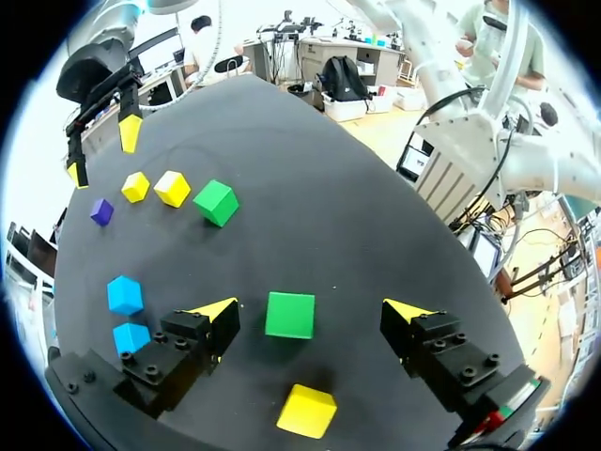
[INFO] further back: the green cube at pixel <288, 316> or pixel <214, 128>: pixel <214, 128>
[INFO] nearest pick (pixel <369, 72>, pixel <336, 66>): pixel <336, 66>
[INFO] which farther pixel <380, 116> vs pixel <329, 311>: pixel <380, 116>
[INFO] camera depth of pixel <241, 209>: 19.7 centimetres
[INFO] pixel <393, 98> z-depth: 171.4 centimetres
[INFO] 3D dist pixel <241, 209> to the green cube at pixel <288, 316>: 12.3 centimetres
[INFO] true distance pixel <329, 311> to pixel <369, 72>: 235.2 centimetres
